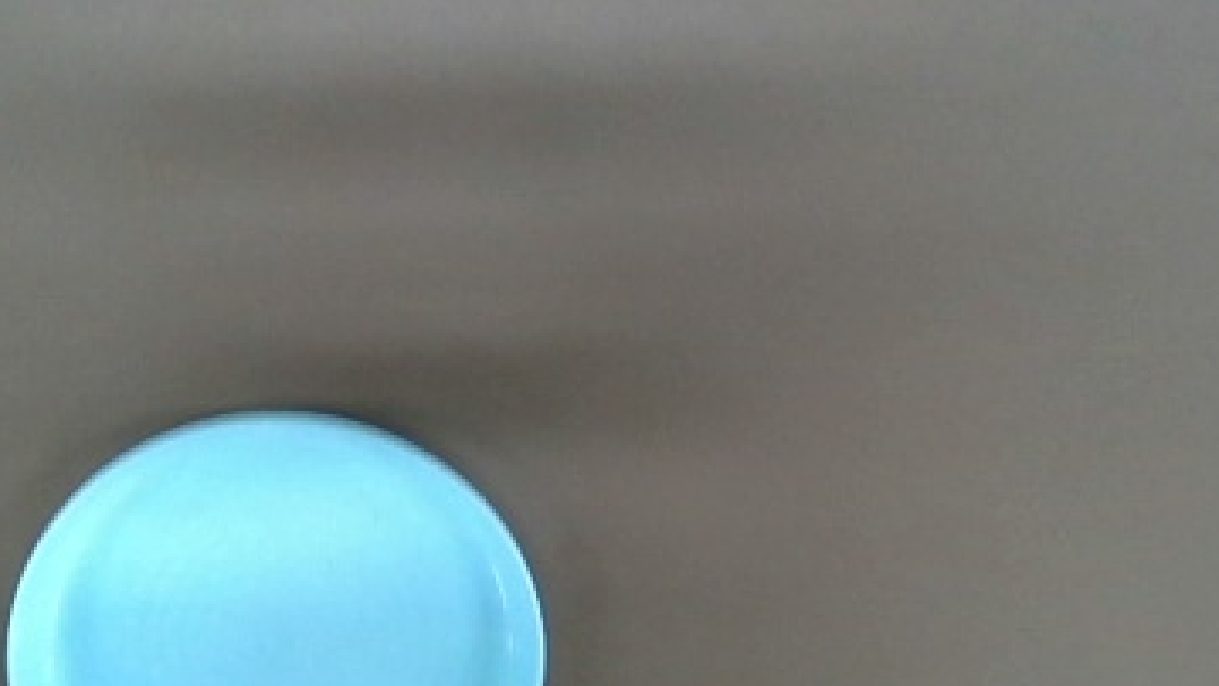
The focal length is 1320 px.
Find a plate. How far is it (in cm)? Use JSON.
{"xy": [276, 626], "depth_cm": 47.1}
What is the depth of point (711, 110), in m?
0.44
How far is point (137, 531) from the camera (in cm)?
45.6
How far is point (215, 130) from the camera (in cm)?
42.7
